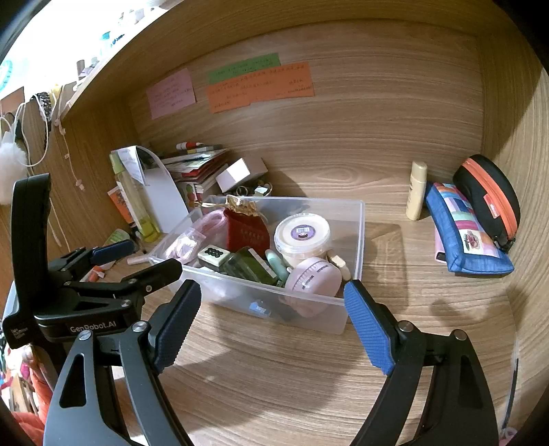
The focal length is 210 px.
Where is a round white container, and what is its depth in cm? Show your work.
Pixel: (302, 236)
Edge pixels: (276, 247), (329, 228)
Span in the image = sqrt((329 - 276)**2 + (247 - 228)**2) = 56 px
Actual span ~ 6.5 cm
Distance from the camera = focal length * actual span / span in the image = 210 * 6.5 / 56 = 24.4 cm
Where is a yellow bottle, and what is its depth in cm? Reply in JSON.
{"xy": [124, 182], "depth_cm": 34.6}
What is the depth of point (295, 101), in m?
0.315
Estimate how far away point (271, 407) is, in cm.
14.5
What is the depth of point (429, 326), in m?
0.169
